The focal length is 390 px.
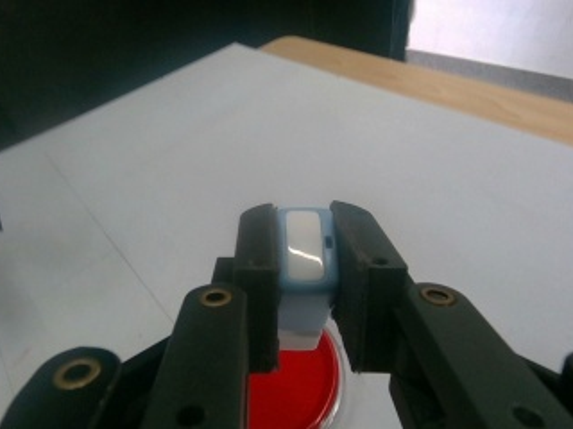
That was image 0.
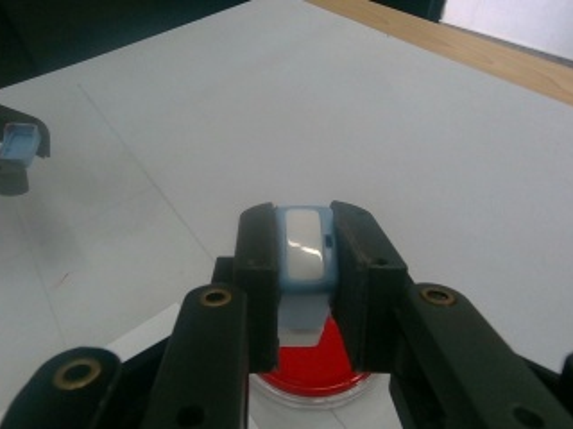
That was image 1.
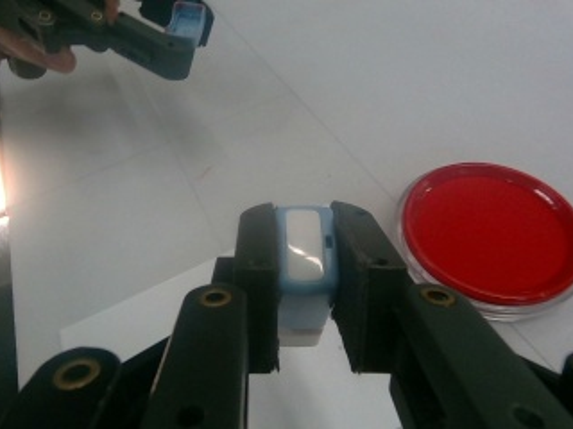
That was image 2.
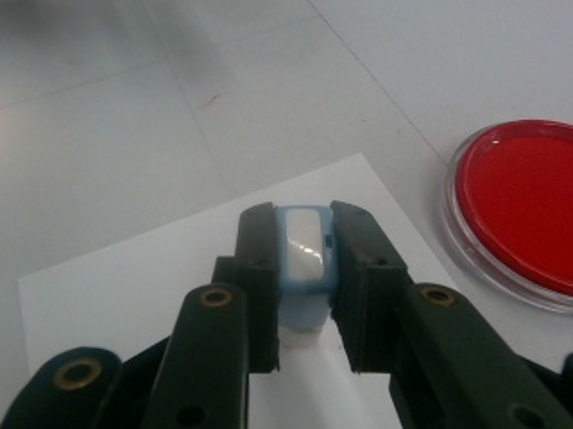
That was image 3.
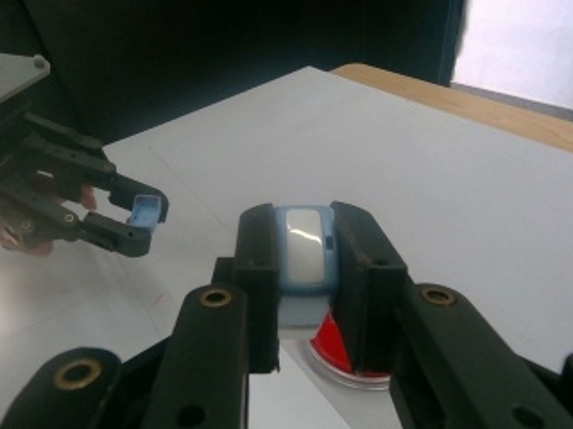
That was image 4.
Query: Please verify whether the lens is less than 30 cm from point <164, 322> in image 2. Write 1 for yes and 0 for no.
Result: 1
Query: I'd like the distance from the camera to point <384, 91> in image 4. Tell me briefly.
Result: The camera depth at point <384, 91> in image 4 is 52.4 cm.
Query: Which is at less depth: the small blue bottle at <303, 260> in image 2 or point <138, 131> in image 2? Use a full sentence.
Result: Between point <138, 131> in image 2 and the small blue bottle at <303, 260> in image 2, the nearer to the camera turns out to be the small blue bottle at <303, 260> in image 2.
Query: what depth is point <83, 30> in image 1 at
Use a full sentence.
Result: Looking through the camera, point <83, 30> in image 1 is about 101.8 cm away.
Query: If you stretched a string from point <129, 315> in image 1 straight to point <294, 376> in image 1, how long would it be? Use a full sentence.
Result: The 3D distance between point <129, 315> in image 1 and point <294, 376> in image 1 comes to 10.0 cm.
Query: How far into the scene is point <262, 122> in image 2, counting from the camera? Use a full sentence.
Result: The estimated depth of point <262, 122> in image 2 from the camera is 25.8 cm.
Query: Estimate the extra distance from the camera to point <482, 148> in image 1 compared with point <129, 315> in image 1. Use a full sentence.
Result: The extra depth of point <482, 148> in image 1 over point <129, 315> in image 1 is 7.6 cm.
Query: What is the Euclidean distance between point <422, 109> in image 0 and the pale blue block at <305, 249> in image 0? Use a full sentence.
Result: The 3D distance between point <422, 109> in image 0 and the pale blue block at <305, 249> in image 0 comes to 32.0 cm.
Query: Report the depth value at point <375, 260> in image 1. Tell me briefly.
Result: The depth of point <375, 260> in image 1 is 7.6 cm.
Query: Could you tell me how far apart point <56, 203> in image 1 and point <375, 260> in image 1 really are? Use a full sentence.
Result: A straight line from point <56, 203> in image 1 to point <375, 260> in image 1 would be 27.4 cm long.
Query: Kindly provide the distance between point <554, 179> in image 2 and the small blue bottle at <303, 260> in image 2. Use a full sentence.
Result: A string stretched from point <554, 179> in image 2 to the small blue bottle at <303, 260> in image 2 would measure 18.5 cm.
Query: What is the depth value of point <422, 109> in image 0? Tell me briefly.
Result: Point <422, 109> in image 0 sits 36.7 cm from the camera.
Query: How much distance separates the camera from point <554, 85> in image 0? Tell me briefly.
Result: Point <554, 85> in image 0 sits 142.6 cm from the camera.
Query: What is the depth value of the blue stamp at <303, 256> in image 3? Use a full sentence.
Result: The estimated depth of the blue stamp at <303, 256> in image 3 from the camera is 8.9 cm.
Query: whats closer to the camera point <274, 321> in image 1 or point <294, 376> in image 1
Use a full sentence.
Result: Of point <274, 321> in image 1 and point <294, 376> in image 1, the lower depth value goes to point <274, 321> in image 1.
